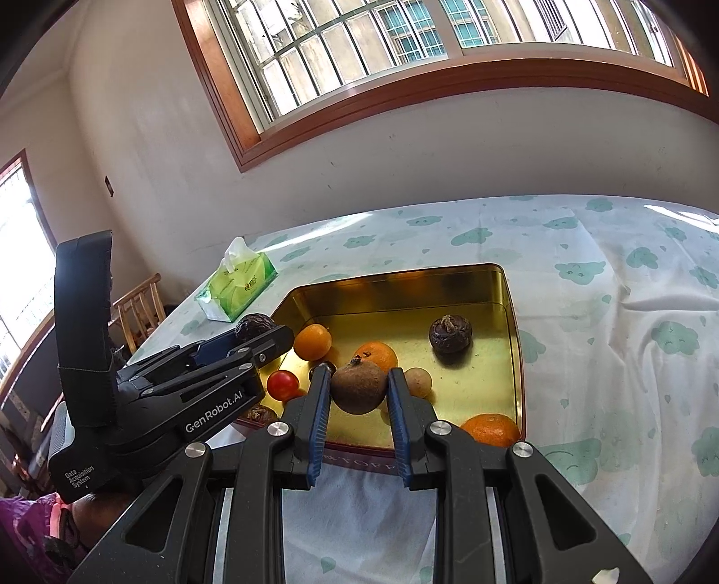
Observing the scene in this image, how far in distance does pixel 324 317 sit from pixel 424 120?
0.50 meters

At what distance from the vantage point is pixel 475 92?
412 mm

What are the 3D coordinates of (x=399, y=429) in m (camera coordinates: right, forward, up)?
(0.013, 0.081, -0.039)

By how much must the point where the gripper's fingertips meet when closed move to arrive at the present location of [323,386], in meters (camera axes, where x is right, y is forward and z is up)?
(-0.014, -0.026, 0.006)

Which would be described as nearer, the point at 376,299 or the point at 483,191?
the point at 376,299

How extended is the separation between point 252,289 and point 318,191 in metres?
0.45

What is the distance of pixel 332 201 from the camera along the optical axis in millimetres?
770

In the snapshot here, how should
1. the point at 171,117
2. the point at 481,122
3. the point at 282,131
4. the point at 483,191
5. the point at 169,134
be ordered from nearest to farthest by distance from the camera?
the point at 481,122 → the point at 483,191 → the point at 282,131 → the point at 171,117 → the point at 169,134

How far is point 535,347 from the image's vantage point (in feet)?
0.66

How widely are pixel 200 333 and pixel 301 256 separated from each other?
0.25 meters

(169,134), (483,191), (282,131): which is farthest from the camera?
(169,134)

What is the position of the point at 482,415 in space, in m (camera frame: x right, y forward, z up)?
(0.077, 0.150, -0.068)

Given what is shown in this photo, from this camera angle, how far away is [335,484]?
0.17 meters

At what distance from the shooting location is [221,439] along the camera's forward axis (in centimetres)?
23.4

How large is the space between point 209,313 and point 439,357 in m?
0.40

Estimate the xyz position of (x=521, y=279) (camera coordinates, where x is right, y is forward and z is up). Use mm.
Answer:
(184, 271, 30)

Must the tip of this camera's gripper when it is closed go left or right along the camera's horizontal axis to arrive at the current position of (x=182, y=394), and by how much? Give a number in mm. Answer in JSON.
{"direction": "left", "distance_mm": 78}

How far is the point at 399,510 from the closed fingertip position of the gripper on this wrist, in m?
0.10

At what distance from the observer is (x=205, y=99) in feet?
2.21

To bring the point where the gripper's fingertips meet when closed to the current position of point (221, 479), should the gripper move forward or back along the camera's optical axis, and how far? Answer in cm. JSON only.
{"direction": "back", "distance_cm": 6.9}

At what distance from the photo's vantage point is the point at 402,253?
1.333ft

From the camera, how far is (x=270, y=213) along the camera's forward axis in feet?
3.00

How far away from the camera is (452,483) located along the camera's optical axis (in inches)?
2.08

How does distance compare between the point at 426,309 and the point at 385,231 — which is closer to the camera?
the point at 426,309

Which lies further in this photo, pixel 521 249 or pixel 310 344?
pixel 521 249

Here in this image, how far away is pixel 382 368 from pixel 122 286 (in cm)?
300.9

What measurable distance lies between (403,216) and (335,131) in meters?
0.33
